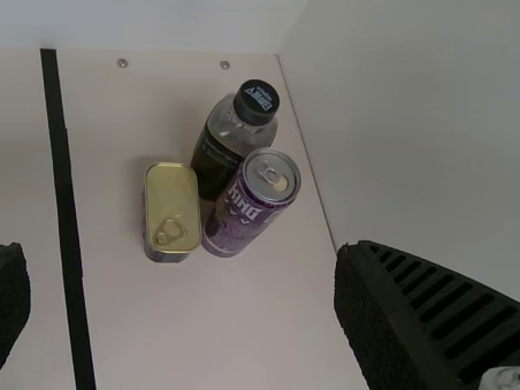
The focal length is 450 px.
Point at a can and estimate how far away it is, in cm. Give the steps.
Pixel: (264, 186)
Endpoints: (229, 185), (268, 224)
Span in pixels = sqrt((268 - 229)^2 + (224 - 185)^2) = 55 px
Actual span: about 5.1 cm
Distance from the camera = focal length * actual span / span in pixels = 450 * 5.1 / 55 = 41.7 cm
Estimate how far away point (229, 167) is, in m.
0.454
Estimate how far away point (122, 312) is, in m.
0.464
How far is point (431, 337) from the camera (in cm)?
7.8
